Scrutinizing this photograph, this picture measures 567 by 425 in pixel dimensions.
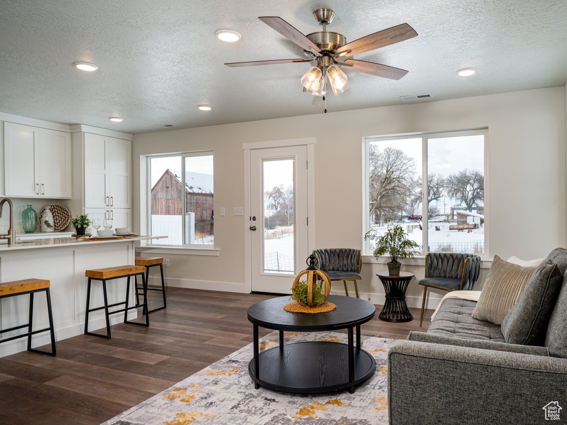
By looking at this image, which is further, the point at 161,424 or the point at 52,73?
the point at 52,73

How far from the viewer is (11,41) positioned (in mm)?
2984

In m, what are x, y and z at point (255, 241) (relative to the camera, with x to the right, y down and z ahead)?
(-0.40, 0.42, 5.81)

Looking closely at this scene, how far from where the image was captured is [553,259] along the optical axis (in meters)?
2.27

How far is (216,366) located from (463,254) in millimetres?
2810

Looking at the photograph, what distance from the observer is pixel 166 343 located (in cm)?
364

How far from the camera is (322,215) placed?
5.38 metres

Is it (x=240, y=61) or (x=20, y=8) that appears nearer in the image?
(x=20, y=8)

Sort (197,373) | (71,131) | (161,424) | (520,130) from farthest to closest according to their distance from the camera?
(71,131) → (520,130) → (197,373) → (161,424)

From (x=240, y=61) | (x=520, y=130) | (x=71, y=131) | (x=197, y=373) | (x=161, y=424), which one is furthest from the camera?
(x=71, y=131)

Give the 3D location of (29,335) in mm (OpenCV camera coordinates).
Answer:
(-2138, 1035, 3400)

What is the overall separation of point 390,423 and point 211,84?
3.48 meters

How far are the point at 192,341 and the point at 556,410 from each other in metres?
2.96

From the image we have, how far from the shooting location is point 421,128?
4.87m

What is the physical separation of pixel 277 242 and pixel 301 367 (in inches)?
117

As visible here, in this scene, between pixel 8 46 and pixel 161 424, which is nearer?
pixel 161 424

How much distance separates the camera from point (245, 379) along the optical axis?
277 centimetres

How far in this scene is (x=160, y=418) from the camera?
7.41 ft

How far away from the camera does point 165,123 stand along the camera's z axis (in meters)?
5.88

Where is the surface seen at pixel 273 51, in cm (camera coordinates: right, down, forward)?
(-8, -128, 320)

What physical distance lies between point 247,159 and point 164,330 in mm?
2736

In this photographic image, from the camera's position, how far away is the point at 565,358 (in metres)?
1.45

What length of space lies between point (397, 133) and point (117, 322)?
3.91 meters
